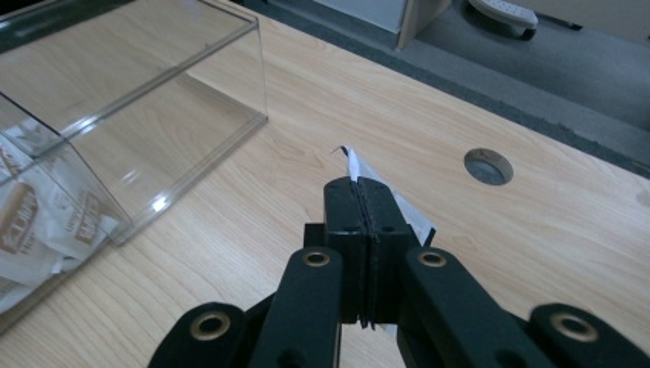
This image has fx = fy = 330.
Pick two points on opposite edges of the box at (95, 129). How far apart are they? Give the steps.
Real size ~ 18.2 cm
Endpoints: (33, 43), (158, 216)
Apparent size = sqrt((158 - 33)**2 + (216 - 43)**2) = 213 px
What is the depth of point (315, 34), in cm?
160.0
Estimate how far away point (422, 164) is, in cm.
33.7
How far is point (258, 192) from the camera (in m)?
0.306
